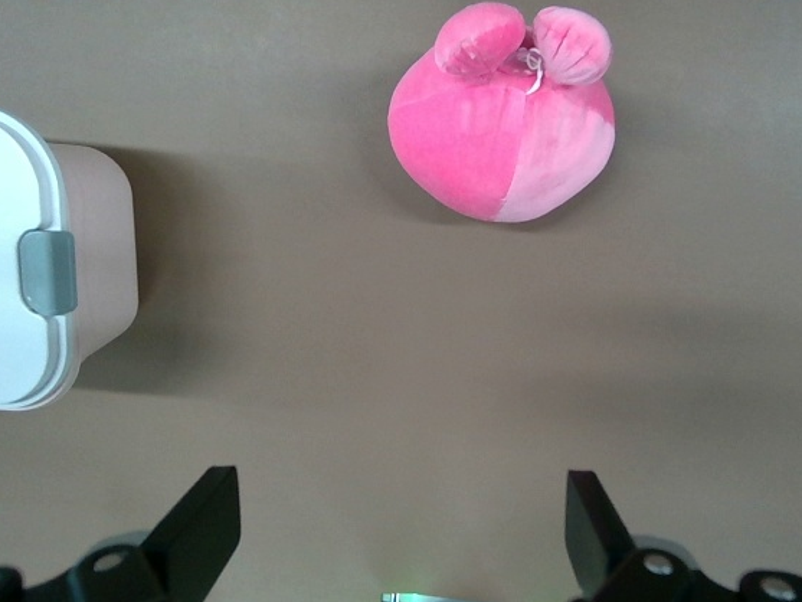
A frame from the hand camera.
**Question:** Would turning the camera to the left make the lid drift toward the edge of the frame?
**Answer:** no

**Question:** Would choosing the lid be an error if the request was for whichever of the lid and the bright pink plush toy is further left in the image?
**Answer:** no

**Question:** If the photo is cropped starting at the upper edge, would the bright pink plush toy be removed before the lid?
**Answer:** yes

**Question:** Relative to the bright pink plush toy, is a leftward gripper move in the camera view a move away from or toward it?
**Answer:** away from

